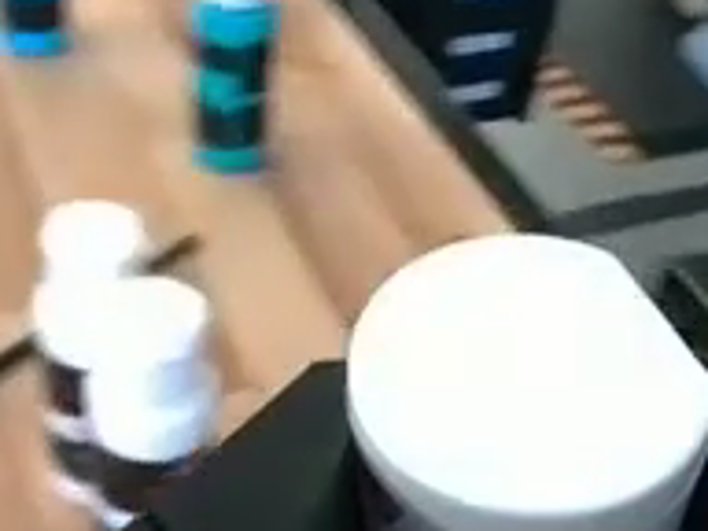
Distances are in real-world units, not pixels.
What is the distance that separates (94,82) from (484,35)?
0.353 meters

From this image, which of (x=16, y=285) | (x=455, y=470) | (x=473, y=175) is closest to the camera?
(x=455, y=470)

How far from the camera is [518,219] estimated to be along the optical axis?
1.714 feet

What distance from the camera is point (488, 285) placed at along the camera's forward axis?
0.107 meters

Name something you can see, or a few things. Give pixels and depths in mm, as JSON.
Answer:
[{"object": "white cap", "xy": [529, 440], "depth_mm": 91}]

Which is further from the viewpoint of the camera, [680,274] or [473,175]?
[473,175]

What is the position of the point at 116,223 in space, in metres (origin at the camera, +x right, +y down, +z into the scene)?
(-0.065, -0.012, 0.332)

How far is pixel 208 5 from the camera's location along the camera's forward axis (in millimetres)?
478

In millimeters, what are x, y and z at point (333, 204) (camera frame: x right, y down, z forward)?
(-8, -26, 515)

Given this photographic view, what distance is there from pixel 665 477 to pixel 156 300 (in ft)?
0.771

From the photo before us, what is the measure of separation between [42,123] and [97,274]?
233 millimetres

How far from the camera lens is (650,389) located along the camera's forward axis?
9.6 cm

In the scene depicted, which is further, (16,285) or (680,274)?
(16,285)

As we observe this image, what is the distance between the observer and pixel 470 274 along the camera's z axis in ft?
0.355

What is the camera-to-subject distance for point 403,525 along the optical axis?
9.2 centimetres

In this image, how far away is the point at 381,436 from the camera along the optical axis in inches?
3.59

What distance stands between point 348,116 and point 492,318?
47.3 centimetres

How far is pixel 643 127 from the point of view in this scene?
2023 millimetres
